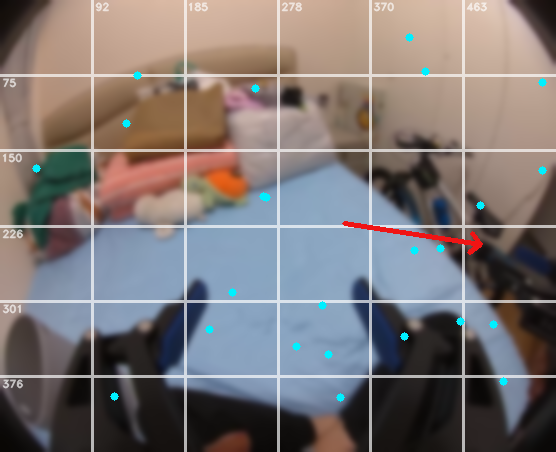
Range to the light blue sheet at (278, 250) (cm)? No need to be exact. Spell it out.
Sixty-three centimetres.
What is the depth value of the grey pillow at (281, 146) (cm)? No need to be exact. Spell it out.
Eighty-two centimetres.
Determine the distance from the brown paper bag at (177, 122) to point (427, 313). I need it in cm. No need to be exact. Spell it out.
One hundred six centimetres.
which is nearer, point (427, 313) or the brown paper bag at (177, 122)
Point (427, 313).
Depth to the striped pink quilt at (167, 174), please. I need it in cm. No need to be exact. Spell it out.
Seventy-two centimetres.
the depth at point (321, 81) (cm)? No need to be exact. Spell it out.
One hundred thirty-two centimetres.
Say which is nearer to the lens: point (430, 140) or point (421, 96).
Point (430, 140).
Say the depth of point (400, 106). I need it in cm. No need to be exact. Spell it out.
One hundred ten centimetres.
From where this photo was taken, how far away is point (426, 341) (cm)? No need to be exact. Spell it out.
Six centimetres.
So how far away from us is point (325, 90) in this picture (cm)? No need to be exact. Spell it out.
One hundred thirty-nine centimetres.
